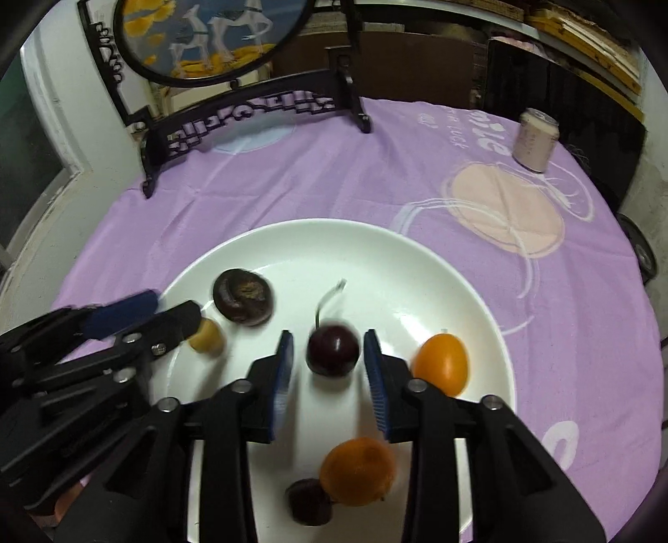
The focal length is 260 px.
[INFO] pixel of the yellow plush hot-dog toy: not found
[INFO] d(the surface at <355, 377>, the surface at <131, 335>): 12.8 cm
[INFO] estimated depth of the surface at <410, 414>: 6.8 cm
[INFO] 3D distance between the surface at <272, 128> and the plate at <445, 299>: 40.3 cm
